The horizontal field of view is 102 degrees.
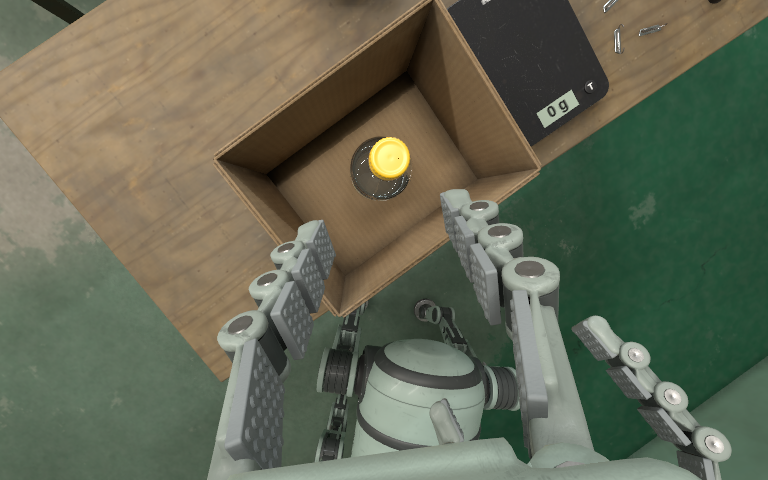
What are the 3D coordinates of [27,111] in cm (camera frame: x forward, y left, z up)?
(40.8, 46.2, 16.7)

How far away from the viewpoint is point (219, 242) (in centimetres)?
45.0

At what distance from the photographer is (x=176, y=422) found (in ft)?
4.119

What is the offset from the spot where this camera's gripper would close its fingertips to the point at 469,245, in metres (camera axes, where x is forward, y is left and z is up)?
(-0.033, -0.031, -0.001)

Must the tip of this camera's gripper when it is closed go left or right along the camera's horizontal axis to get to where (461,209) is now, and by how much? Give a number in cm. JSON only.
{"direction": "right", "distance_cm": 3.2}

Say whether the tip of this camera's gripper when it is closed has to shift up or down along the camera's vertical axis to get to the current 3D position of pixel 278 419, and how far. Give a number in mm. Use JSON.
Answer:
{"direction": "down", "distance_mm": 49}

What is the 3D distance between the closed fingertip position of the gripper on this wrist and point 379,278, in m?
0.185

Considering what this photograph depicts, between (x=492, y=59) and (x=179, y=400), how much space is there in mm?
1534

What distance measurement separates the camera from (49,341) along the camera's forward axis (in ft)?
3.854

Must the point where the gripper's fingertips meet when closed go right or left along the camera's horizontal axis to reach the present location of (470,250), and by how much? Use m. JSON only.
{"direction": "right", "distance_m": 0.029}

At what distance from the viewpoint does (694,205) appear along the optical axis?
4.368 feet

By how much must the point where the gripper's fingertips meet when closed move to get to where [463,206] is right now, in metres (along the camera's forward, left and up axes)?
(-0.014, -0.033, 0.015)

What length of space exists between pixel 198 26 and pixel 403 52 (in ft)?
0.916

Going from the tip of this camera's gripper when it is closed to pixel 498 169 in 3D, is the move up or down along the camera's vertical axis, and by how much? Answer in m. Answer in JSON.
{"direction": "up", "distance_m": 0.087}

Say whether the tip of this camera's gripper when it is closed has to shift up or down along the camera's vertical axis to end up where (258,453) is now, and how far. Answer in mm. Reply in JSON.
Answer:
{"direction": "down", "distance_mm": 47}

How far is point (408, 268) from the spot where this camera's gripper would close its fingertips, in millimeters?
167

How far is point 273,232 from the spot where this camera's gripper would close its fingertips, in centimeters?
18.1

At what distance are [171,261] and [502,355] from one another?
128.9cm

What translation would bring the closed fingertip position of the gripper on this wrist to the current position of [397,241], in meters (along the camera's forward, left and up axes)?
(0.290, -0.018, -0.002)

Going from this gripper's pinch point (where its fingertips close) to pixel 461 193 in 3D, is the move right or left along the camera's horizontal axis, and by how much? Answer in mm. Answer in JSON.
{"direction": "right", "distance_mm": 35}
